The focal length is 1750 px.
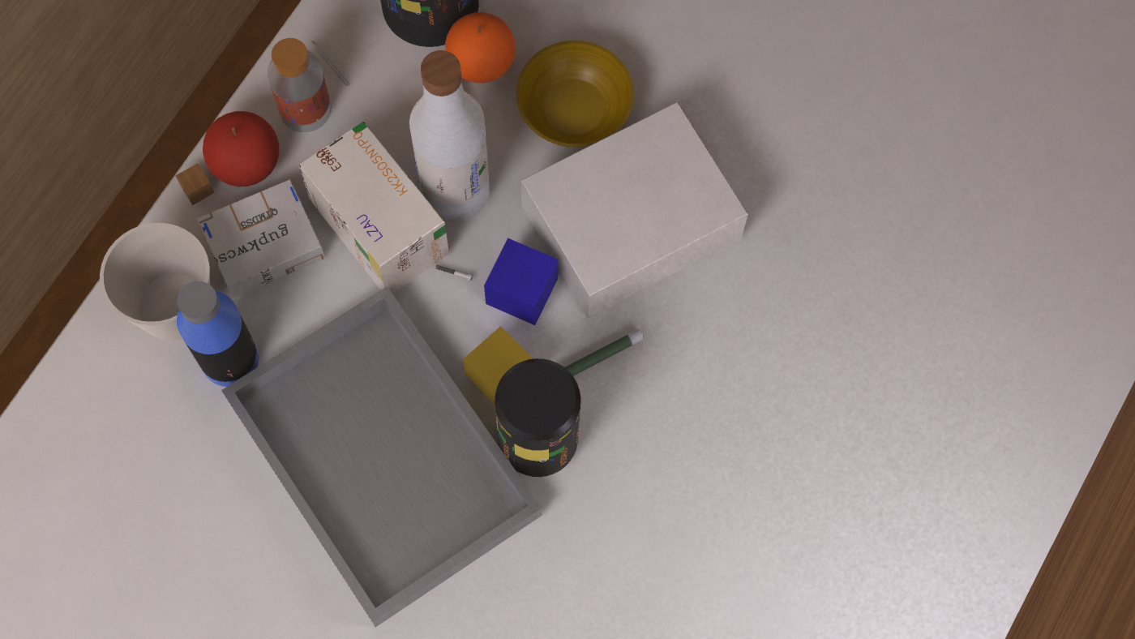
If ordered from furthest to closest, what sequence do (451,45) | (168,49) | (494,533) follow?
(168,49)
(451,45)
(494,533)

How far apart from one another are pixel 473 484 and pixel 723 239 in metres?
0.297

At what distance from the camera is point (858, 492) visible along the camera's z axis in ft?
4.739

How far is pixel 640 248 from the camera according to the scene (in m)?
1.451

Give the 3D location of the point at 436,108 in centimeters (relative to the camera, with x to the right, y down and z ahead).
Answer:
(-10.0, -16.2, 134.1)

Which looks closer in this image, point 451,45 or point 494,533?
point 494,533

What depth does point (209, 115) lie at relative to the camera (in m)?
2.214

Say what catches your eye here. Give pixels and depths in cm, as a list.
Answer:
- box (374, 208): 143.9 cm

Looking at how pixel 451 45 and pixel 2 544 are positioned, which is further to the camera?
pixel 451 45

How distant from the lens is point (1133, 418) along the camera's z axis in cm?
138.2

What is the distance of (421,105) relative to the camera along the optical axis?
136.4 cm

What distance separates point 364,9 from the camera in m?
1.584

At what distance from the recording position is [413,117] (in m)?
1.387

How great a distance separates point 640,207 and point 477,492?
273 mm

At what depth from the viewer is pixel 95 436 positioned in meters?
1.451

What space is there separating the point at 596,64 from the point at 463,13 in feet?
0.412

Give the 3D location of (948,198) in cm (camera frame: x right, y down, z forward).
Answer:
(33.3, -10.6, 153.1)

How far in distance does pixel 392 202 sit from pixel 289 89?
0.136 metres
